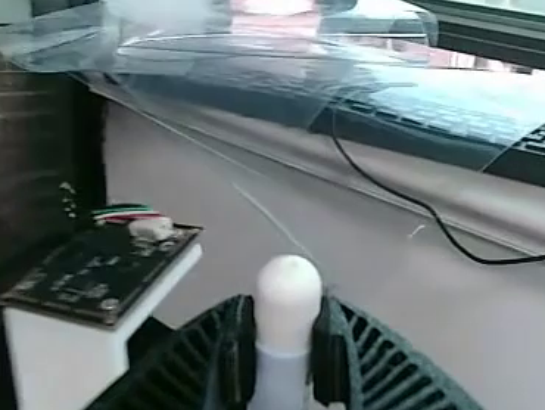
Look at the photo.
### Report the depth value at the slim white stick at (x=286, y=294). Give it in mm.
127 millimeters.

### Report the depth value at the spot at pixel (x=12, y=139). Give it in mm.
705 millimeters.

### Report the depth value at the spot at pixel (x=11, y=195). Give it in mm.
728 millimeters.

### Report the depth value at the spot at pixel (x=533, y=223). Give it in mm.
401 millimeters.

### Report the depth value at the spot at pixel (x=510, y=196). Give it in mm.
423 millimeters.

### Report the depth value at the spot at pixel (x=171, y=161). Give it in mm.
660 millimeters.

